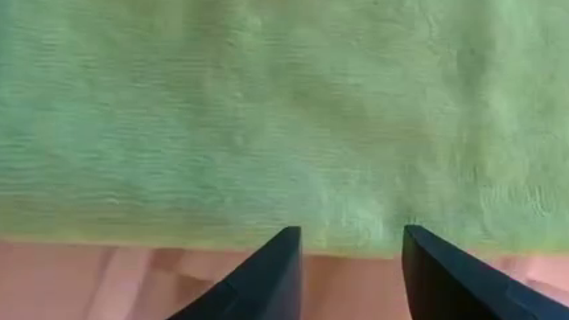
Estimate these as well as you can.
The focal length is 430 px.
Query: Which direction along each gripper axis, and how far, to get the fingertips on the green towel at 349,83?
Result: left by 0.1 cm; up by 3.5 cm; forward by 3.4 cm
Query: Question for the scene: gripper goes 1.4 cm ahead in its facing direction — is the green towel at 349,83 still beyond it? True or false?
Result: true
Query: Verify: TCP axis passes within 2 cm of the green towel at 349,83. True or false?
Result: false
